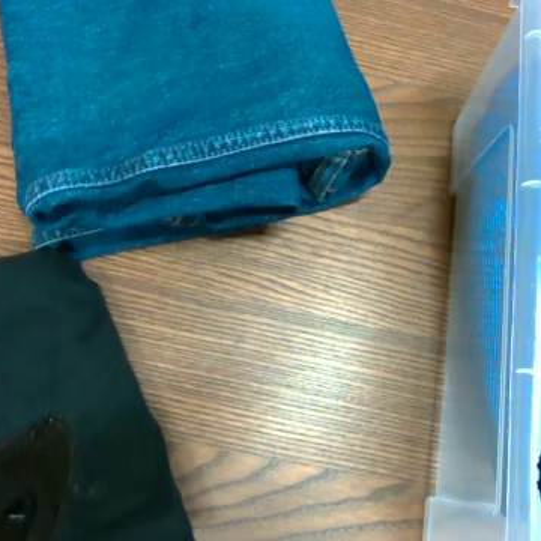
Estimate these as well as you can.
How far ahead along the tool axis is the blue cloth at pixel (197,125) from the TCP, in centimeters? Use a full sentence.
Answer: Only counting the approach direction, the blue cloth at pixel (197,125) is forward of the fingertip plane by 20.4 centimeters.
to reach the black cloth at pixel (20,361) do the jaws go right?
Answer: No.
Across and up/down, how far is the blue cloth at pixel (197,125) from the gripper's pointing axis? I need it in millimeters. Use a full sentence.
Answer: To center the blue cloth at pixel (197,125) on the tool axis, the gripper moves 58 millimeters left and 27 millimeters up.
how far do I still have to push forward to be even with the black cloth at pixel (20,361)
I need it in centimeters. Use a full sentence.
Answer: Looking down the gripper's axis, the fingertips are behind the black cloth at pixel (20,361) by 13.7 centimeters.
